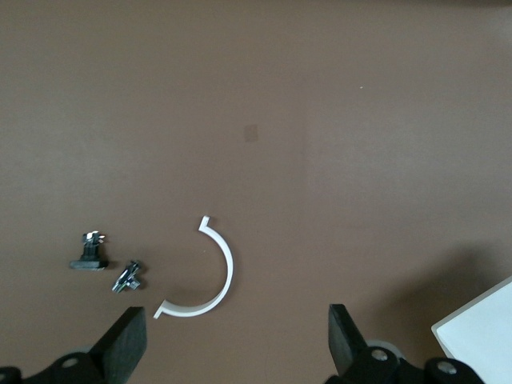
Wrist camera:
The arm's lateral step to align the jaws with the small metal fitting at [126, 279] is twenty-two centimetres to the left.
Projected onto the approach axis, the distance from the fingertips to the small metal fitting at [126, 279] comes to thirty-five centimetres.
